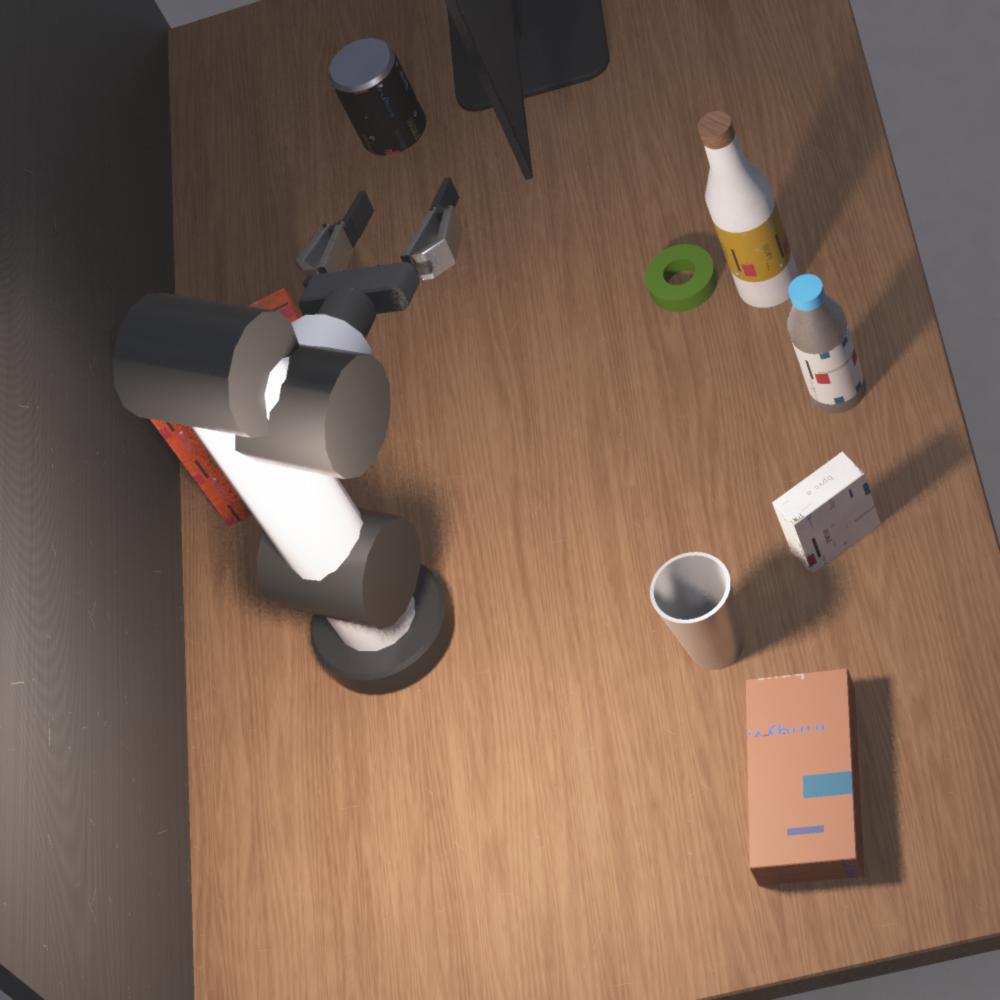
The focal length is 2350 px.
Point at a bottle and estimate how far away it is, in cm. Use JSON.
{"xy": [745, 217], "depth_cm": 213.4}
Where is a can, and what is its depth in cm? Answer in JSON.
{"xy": [377, 96], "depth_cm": 242.8}
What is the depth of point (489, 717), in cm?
208.7
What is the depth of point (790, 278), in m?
2.226
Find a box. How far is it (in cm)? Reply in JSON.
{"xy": [803, 778], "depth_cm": 192.0}
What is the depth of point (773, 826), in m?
1.905
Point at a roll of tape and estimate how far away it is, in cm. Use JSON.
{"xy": [685, 291], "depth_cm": 225.8}
